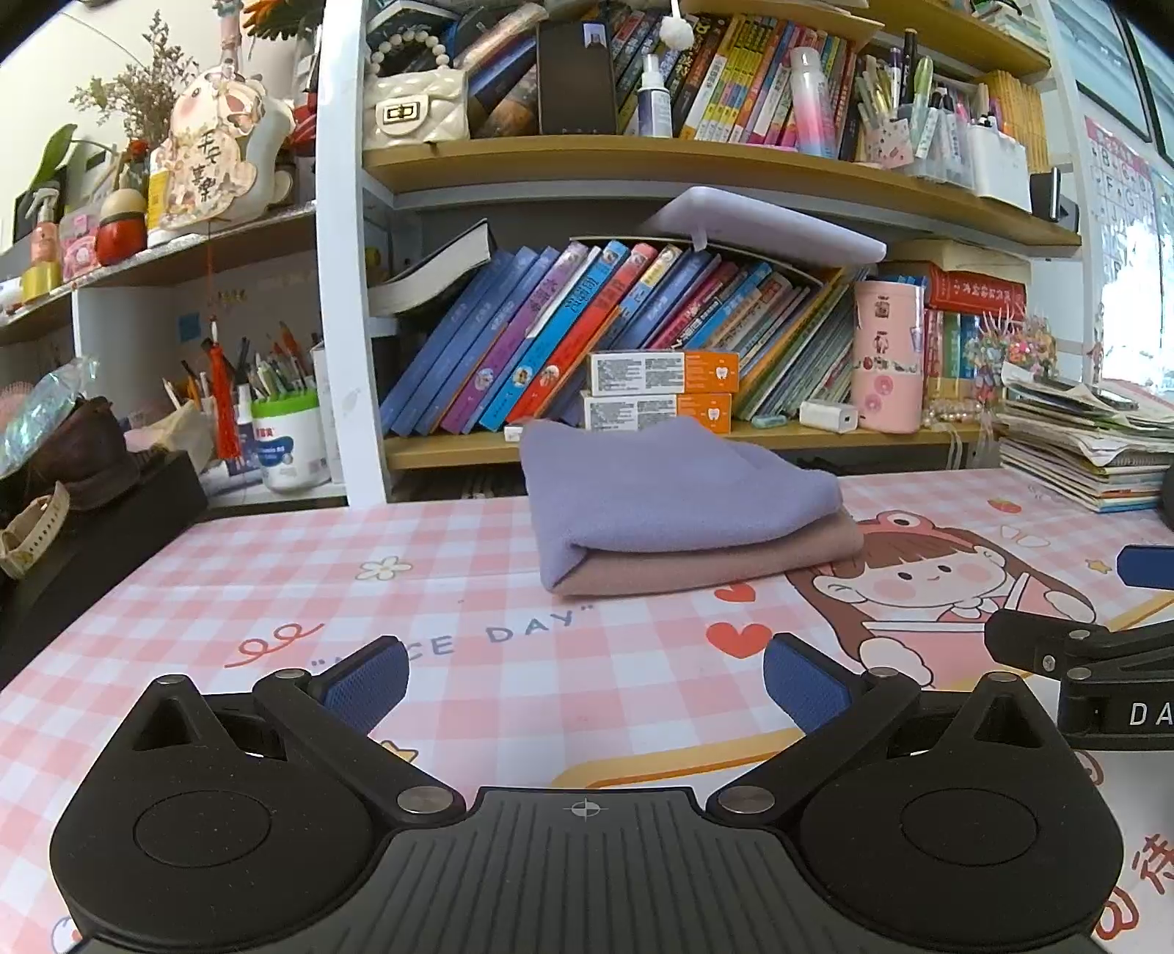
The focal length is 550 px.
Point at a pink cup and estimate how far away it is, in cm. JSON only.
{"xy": [888, 353], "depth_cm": 49.9}
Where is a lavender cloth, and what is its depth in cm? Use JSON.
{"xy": [661, 485], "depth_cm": 34.8}
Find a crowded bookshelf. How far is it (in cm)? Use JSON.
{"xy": [661, 162], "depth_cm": 45.8}
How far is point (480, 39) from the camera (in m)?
0.399
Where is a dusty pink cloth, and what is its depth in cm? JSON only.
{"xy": [720, 566], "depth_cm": 31.3}
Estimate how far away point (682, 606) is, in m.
0.303
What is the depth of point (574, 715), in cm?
22.0
